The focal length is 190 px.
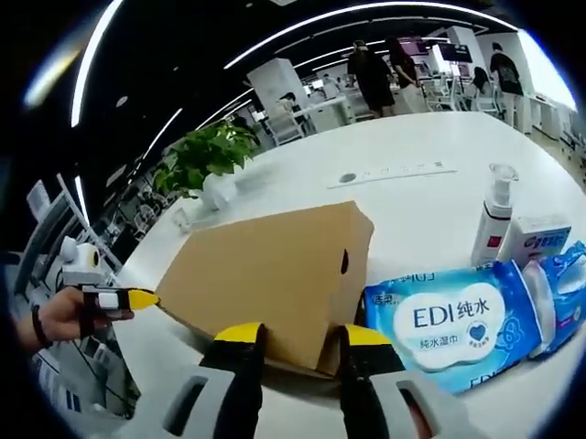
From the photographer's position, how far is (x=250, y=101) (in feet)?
14.674

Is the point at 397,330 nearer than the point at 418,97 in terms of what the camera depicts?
Yes

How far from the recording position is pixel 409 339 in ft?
0.393

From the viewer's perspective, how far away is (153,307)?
375 millimetres

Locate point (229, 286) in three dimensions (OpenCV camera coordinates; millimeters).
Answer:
(-65, 47, 162)

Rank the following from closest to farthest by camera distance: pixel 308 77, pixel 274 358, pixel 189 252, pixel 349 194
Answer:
pixel 274 358 < pixel 189 252 < pixel 349 194 < pixel 308 77

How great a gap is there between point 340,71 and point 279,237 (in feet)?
20.347

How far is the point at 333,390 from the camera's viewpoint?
0.138 m

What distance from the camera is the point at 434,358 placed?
9.7 cm

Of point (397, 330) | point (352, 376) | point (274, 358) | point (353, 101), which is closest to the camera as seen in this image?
point (352, 376)

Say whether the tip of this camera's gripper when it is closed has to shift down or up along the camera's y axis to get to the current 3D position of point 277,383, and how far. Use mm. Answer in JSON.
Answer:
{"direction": "down", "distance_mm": 105}

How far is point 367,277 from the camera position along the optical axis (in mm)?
221

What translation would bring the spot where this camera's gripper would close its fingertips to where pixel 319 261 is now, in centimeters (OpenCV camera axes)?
(0.1, -3.6, 1.3)

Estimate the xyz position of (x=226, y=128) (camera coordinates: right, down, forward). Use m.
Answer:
(-0.252, -0.358, 0.542)

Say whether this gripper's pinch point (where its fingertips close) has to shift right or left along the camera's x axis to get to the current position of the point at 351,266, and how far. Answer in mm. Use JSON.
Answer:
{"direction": "right", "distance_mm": 25}

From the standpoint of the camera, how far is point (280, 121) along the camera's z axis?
2.762m

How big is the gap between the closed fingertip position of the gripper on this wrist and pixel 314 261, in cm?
3.9

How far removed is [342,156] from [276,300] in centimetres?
50.8

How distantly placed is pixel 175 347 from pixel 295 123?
321.2 centimetres

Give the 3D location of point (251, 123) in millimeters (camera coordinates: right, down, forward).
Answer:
(-1463, -3261, 4807)

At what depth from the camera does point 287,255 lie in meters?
0.157

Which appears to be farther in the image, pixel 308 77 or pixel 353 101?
pixel 308 77

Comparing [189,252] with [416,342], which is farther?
[189,252]

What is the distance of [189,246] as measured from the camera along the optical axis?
0.263m

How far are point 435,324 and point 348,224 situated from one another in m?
0.113

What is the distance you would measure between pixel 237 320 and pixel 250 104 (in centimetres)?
602.8

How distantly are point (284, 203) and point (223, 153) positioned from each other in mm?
296
